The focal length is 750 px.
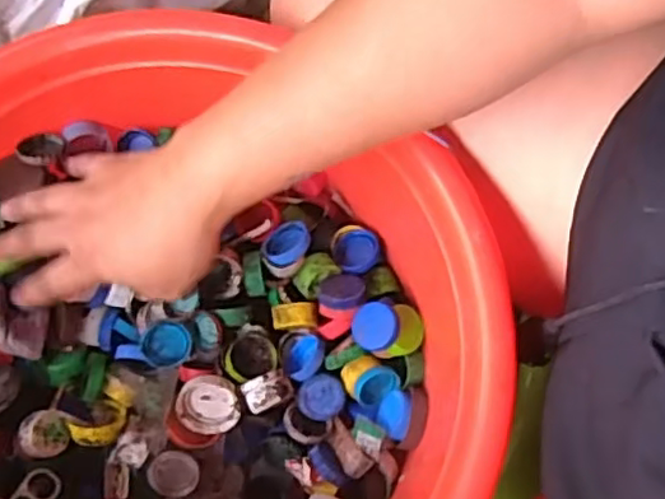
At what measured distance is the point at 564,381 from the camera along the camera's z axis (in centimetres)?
37.6

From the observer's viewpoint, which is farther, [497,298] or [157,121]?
[157,121]

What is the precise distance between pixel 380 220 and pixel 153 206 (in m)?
0.17

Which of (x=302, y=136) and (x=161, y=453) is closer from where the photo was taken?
(x=302, y=136)

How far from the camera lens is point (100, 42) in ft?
1.51

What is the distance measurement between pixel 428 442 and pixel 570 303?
0.14 metres

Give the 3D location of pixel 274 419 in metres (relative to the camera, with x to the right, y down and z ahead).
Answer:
(-0.038, 0.112, 0.489)

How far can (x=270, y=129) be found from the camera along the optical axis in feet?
1.18

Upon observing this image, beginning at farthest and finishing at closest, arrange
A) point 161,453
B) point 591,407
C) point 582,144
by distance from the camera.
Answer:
1. point 161,453
2. point 582,144
3. point 591,407

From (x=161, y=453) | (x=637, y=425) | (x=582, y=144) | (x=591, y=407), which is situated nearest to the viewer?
(x=637, y=425)

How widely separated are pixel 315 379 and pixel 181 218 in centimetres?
15.6

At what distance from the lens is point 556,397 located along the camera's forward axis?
383 mm

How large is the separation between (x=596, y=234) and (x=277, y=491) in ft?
0.87

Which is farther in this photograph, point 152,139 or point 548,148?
point 152,139

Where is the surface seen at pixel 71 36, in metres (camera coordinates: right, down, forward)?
(-0.153, -0.124, 0.458)

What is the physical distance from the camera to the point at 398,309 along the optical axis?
48.5 cm

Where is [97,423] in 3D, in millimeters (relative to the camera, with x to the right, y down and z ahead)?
(-150, 112, 481)

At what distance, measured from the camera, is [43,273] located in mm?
438

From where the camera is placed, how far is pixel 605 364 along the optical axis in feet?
1.12

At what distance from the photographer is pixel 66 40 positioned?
0.46 meters

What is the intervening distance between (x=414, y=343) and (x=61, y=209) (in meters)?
0.23

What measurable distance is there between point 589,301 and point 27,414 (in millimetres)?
355

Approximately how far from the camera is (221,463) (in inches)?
19.77
